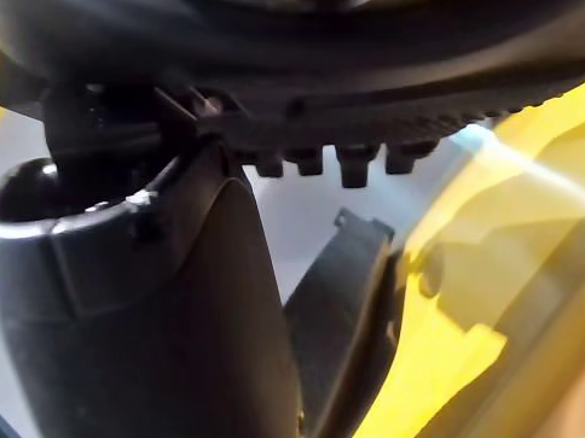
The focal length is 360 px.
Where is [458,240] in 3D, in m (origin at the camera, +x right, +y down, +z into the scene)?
(0.089, 0.012, 0.197)

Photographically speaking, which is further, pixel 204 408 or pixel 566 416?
pixel 566 416

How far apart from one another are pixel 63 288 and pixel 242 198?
33 millimetres

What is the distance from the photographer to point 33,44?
0.194ft

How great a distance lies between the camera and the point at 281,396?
2.97 inches

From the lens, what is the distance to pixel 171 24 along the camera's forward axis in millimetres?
55

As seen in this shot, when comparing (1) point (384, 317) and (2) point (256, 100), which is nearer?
(2) point (256, 100)

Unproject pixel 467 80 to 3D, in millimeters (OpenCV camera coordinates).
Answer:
(31, -24, 63)

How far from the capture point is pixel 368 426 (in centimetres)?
15.2

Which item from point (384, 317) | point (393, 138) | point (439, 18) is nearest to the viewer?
point (439, 18)

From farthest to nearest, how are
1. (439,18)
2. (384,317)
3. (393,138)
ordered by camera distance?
1. (384,317)
2. (393,138)
3. (439,18)

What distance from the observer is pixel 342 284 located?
136 millimetres

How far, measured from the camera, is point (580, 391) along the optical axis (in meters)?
0.140

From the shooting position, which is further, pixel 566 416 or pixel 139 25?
pixel 566 416

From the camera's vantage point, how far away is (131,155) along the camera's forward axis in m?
0.062

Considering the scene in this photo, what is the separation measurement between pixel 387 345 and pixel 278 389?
6.7 cm

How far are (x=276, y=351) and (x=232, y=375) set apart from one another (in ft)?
0.045

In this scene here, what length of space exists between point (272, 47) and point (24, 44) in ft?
0.136

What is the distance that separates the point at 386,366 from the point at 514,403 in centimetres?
5.6

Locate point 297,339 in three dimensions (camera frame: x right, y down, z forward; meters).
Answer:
(0.002, 0.037, 0.115)

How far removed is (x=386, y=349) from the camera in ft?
0.424

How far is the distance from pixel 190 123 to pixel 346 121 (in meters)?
0.030

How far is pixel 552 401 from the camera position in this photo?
141 mm
